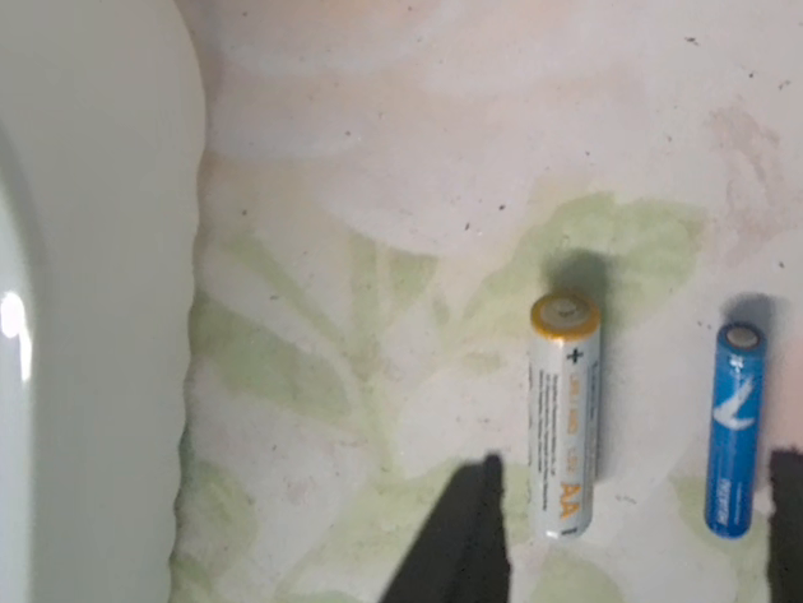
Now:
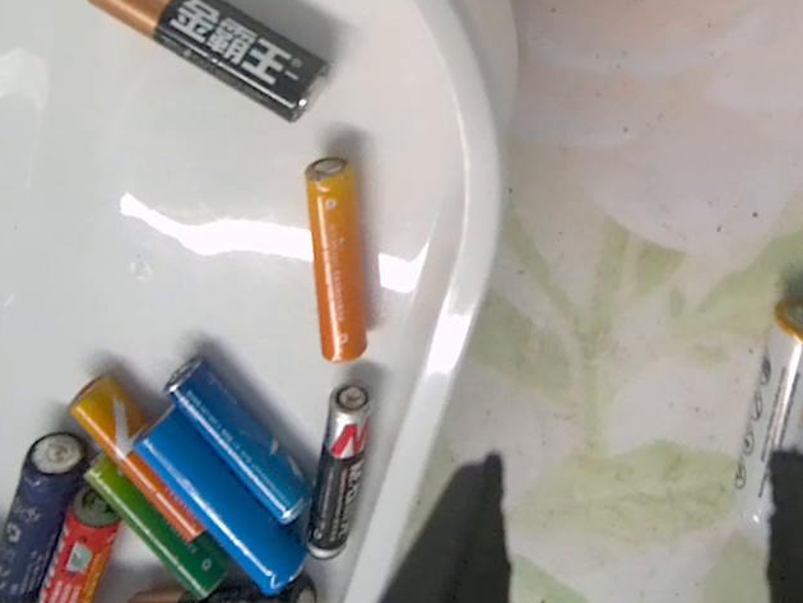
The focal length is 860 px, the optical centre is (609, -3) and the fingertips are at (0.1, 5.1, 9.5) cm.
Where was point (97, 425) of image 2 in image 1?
out of view
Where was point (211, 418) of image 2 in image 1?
out of view
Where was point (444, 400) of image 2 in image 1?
[81, 450]
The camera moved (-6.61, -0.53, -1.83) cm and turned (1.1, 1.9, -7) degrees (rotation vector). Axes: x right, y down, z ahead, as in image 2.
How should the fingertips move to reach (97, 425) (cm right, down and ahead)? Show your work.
Match in image 1: out of view, so can't triangulate
Depth ≈ 21.0 cm
Right of the camera ≈ -12.6 cm
Down from the camera ≈ 9.8 cm
From the fingertips = (right, down, depth) − fingertips = (-12.6, 9.8, 21.0) − (0.1, 5.1, 9.5) = (-12.7, 4.7, 11.5) cm
Would closing now pinch that exact spot? no
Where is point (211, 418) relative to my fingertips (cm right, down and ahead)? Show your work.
Match in image 1: out of view, so can't triangulate
Depth ≈ 20.7 cm
Right of the camera ≈ -9.6 cm
Down from the camera ≈ 9.5 cm
From the fingertips = (right, down, depth) − fingertips = (-9.6, 9.5, 20.7) − (0.1, 5.1, 9.5) = (-9.7, 4.4, 11.2) cm
Would closing now pinch that exact spot? no
